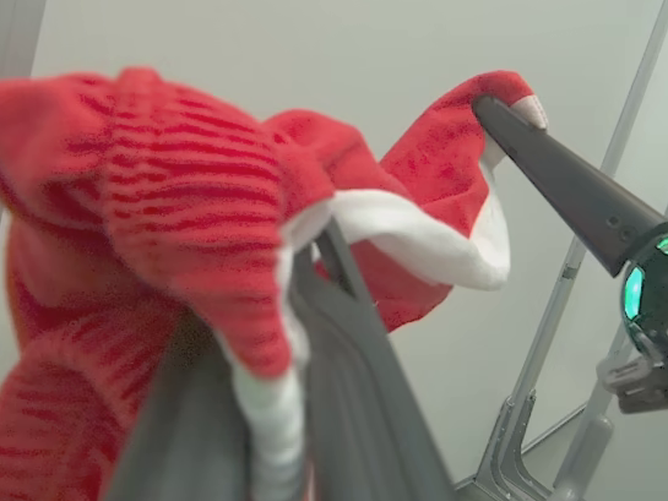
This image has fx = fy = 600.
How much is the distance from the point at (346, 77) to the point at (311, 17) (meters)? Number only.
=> 0.080
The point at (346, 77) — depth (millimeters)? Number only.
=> 548
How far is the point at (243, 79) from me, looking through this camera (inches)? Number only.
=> 18.2
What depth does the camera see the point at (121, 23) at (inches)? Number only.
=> 14.6
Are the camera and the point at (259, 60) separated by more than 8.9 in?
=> yes
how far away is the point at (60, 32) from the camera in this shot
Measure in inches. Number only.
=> 13.7
